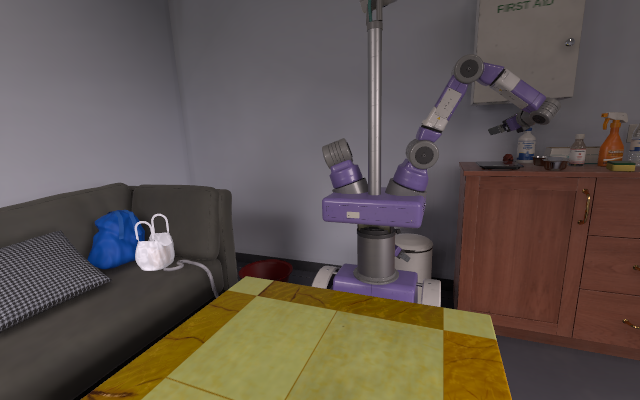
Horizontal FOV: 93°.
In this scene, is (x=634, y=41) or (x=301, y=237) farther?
(x=301, y=237)

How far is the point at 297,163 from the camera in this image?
210.3 centimetres

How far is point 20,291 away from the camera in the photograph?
1.031 m

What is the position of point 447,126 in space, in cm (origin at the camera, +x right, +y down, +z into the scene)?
(71.6, -41.3, 171.6)

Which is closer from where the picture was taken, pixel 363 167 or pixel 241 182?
pixel 363 167

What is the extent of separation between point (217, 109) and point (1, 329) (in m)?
1.694

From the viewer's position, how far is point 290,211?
2.203m

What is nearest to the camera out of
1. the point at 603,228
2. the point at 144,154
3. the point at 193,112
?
the point at 603,228

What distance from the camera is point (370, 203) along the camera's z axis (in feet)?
3.724

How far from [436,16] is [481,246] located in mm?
1216

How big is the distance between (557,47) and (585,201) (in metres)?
0.685

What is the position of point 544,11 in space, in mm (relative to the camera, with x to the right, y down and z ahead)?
(976, -820, 1330)

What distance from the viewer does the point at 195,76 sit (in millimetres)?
2258

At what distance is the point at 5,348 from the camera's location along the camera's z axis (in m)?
0.896

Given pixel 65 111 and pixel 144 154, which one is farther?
pixel 144 154

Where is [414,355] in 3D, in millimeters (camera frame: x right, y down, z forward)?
(228, 375, 738)

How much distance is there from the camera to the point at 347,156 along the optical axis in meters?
1.275

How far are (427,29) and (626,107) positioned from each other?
1006 mm

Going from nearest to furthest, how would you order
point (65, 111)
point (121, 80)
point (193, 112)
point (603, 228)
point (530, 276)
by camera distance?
point (603, 228) → point (530, 276) → point (65, 111) → point (121, 80) → point (193, 112)

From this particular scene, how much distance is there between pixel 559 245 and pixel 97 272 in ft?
6.282

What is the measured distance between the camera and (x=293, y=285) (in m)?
1.104

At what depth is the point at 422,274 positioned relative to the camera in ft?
5.485

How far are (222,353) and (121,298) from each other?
0.637 m
